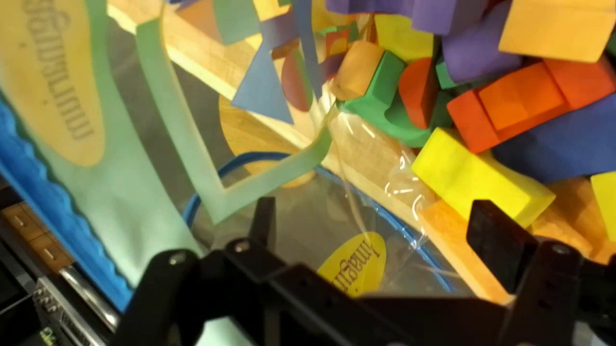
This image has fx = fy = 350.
1. Hey, which is nearer the camera, pixel 493,230 or pixel 330,21?
That would be pixel 493,230.
2. Find a chunky yellow block. Give the pixel, then the depth in m.
477,176, 0.224 m
3. Depth to pixel 578,190, please. Give it in m.
It's 0.217 m away.
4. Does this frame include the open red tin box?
no
5. Locate a green block and estimate the distance from the camera (m).
397,122, 0.267 m
